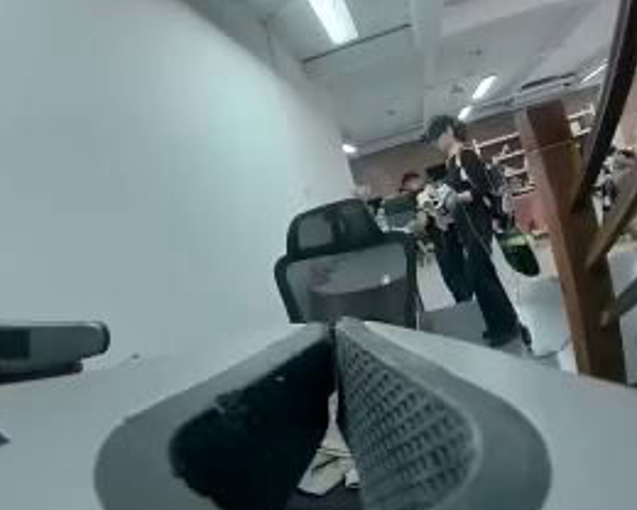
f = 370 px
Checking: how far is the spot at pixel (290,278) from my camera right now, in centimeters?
Estimated at 149.1 cm.
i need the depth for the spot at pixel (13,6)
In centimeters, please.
Roughly 65.3 cm from the viewpoint.
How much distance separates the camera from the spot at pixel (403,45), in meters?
Roughly 3.120 m.
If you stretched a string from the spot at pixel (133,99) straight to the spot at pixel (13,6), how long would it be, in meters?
Around 0.496 m, point to point.
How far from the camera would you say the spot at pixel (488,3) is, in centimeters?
The camera is 273.3 cm from the spot at pixel (488,3).
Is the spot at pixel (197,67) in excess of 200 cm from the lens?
Nope
